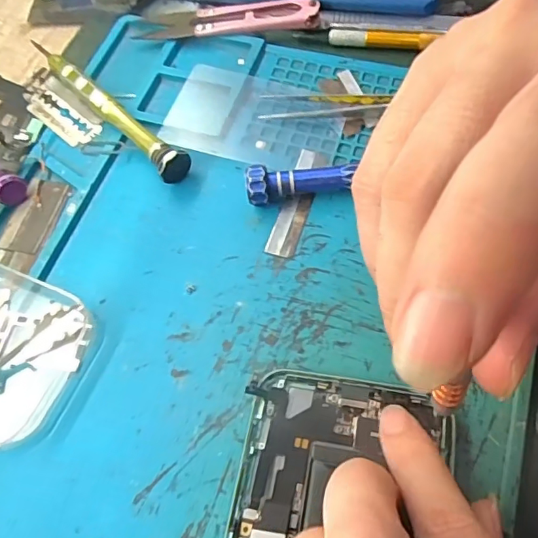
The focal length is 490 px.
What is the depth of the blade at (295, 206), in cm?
22.5
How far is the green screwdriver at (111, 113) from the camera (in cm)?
24.5
